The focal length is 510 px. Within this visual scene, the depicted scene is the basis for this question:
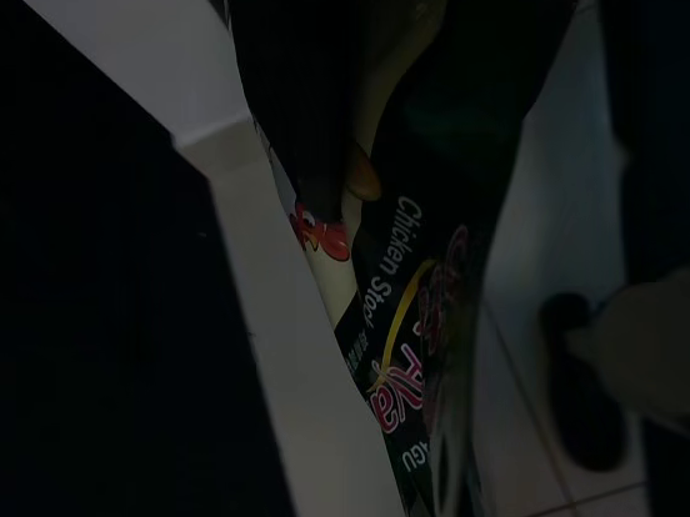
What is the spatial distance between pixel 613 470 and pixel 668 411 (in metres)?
0.338

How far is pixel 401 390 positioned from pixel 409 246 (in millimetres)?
29

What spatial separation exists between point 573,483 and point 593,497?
2.7cm

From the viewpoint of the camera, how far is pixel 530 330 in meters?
0.593

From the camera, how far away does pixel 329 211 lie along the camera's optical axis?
8.2cm

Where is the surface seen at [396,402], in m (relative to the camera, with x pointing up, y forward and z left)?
(-0.025, 0.089, -0.009)

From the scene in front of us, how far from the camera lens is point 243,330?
69.0 centimetres

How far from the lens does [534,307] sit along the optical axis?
23.58 inches

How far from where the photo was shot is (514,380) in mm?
585

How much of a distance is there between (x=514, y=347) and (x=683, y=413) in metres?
0.311

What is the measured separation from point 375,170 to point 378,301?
0.065 feet

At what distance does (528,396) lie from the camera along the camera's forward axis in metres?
0.581

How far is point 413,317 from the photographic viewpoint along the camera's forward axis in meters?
0.073

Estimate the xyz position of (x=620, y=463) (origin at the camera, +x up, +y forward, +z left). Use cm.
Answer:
(-22.7, 56.3, -30.5)

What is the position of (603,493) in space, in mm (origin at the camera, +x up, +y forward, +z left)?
(-265, 572, -290)

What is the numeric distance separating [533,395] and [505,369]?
41 millimetres

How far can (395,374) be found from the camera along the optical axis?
84mm

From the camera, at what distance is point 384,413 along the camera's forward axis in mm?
92
